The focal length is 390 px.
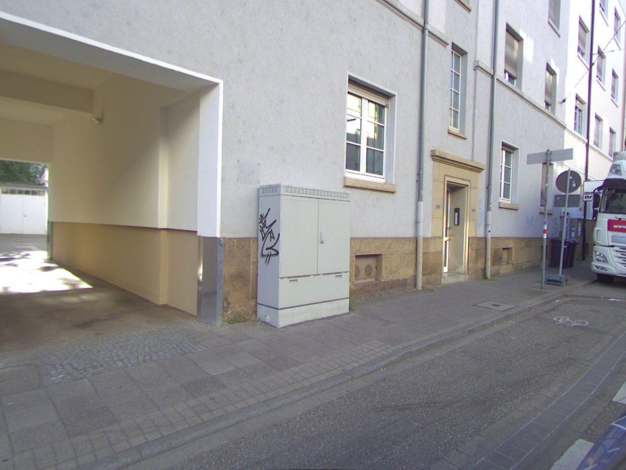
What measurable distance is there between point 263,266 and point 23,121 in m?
11.1

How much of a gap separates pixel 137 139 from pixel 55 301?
2.91 m

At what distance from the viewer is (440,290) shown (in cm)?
822

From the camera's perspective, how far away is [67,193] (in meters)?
10.9

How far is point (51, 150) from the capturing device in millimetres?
12385

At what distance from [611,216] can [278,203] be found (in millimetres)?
10244

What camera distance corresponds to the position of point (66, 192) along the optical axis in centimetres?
1089

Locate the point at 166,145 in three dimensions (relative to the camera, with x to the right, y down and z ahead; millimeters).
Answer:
(-2343, -1379, 6217)

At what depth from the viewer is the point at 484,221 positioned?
10702 mm

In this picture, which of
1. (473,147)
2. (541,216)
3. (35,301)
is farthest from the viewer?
(541,216)

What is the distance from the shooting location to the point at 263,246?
5407 mm

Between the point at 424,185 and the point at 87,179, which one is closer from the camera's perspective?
the point at 424,185

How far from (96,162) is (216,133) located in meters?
5.15

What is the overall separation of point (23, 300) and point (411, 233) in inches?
276

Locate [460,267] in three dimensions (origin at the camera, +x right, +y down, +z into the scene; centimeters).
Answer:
(384, 81, 1014)

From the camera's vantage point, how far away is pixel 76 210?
10071 millimetres

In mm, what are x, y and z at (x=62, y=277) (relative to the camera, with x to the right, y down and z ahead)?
(-5489, 898, 8517)

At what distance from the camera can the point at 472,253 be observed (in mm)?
10188

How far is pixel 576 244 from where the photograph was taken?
1762 centimetres

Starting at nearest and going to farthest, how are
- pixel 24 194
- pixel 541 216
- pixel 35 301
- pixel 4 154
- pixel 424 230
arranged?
pixel 35 301, pixel 424 230, pixel 4 154, pixel 541 216, pixel 24 194

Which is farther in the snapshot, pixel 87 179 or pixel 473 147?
pixel 473 147

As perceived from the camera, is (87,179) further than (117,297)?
Yes

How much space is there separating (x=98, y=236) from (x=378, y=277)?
6.40 meters
